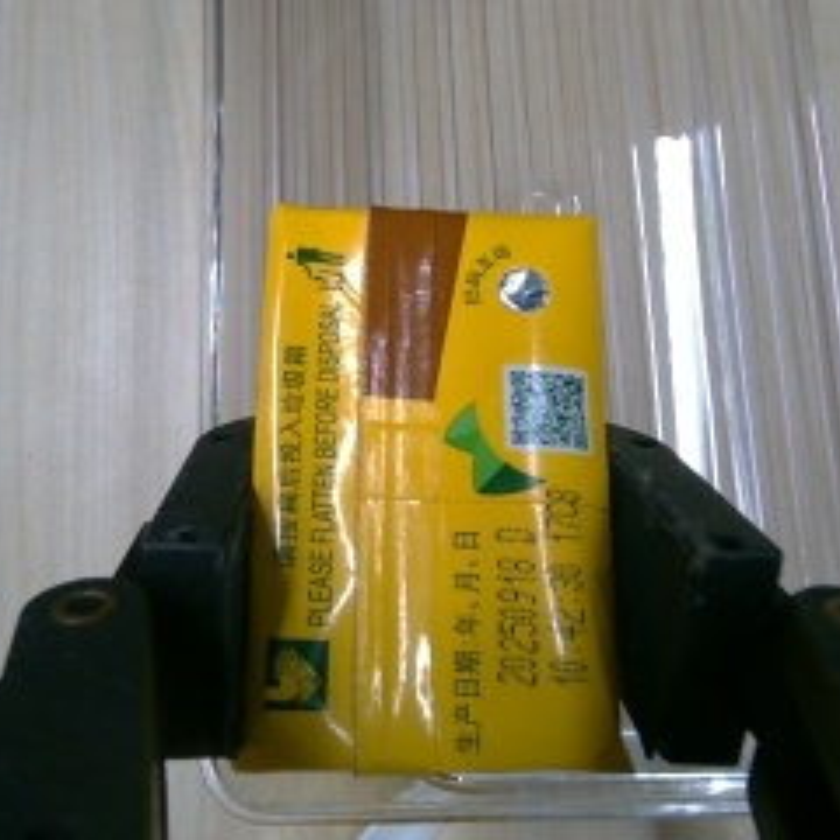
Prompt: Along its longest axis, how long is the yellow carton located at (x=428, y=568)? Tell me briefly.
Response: At its longest, the yellow carton located at (x=428, y=568) measures roughly 5.5 centimetres.

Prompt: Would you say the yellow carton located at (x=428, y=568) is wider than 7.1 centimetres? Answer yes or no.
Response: No

